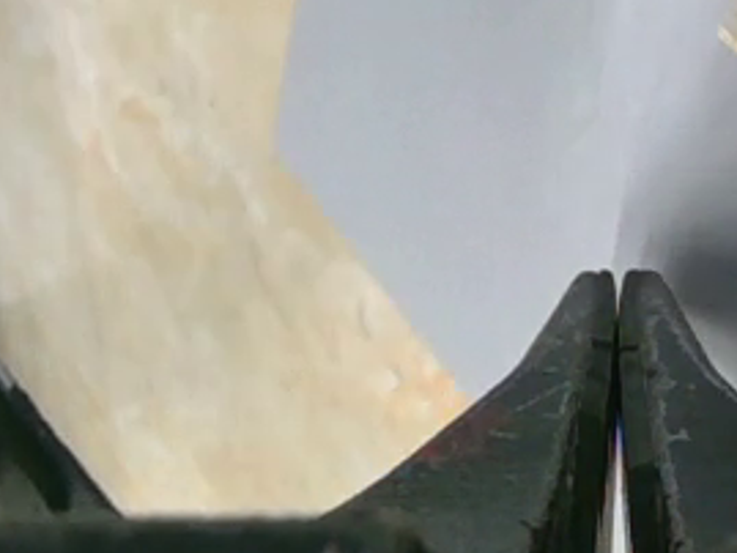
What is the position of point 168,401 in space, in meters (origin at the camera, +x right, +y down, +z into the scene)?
(-0.051, 0.032, 0.344)

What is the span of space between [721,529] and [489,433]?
25 mm

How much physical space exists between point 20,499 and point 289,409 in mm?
244

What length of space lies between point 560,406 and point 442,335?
10.9cm

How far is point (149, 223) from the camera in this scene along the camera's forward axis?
0.306 meters

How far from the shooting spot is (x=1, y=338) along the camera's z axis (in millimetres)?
477

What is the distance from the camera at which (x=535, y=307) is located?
0.591 feet

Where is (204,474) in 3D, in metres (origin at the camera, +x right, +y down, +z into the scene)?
(-0.041, 0.052, 0.342)

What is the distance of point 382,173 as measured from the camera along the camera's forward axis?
204 millimetres

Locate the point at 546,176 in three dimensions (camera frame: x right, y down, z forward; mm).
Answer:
(25, -14, 166)

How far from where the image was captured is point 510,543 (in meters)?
0.072

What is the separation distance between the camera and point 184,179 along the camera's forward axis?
10.93 inches

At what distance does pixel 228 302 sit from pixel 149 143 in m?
0.041

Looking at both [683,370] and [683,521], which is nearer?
[683,521]

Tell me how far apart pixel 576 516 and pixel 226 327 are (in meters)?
0.211

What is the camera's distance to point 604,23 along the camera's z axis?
5.67 inches

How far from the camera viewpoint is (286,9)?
0.212 meters

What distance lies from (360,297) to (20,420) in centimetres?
28.7

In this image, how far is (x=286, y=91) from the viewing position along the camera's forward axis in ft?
0.732
